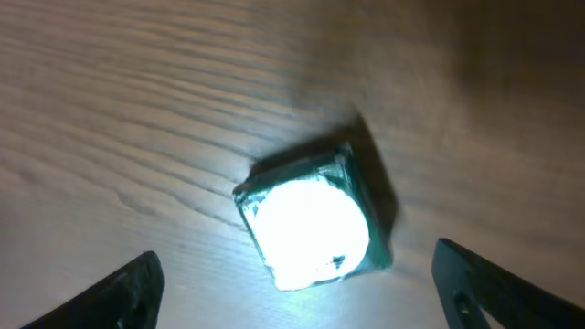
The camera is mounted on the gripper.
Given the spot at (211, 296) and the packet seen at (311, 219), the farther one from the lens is the spot at (211, 296).
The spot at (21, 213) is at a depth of 22.5 centimetres.
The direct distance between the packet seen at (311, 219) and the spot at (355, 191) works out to 2.5 centimetres.
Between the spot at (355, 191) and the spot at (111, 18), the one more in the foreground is the spot at (355, 191).
